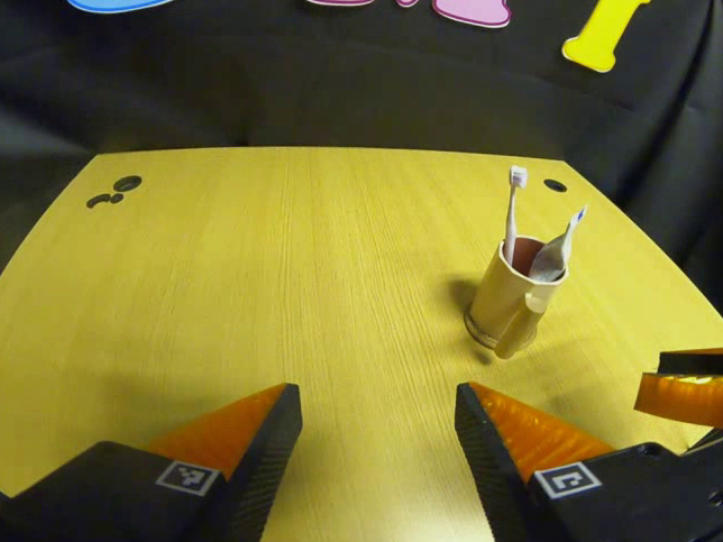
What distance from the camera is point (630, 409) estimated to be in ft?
1.012

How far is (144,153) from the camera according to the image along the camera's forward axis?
1.890ft

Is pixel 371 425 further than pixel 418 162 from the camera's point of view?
No

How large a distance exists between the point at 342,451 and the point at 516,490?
24.1cm

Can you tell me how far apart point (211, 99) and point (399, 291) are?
459 mm

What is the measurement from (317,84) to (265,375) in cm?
49.1

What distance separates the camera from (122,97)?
0.439 meters

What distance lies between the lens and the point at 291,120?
566mm

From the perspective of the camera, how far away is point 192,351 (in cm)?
33.2

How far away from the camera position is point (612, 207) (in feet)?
2.112

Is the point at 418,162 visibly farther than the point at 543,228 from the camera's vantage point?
Yes

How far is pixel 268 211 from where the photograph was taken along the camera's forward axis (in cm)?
50.2

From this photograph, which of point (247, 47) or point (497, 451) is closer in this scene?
point (497, 451)

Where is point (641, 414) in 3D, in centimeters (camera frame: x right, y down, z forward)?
(32.7, 21.1, 30.1)

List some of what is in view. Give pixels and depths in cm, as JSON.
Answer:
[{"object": "desktop", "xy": [247, 291], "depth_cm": 39.9}]

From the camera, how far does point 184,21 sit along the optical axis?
0.358m

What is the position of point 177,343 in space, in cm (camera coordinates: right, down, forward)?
(-19.1, 9.1, 33.5)

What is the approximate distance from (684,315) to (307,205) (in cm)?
65.5
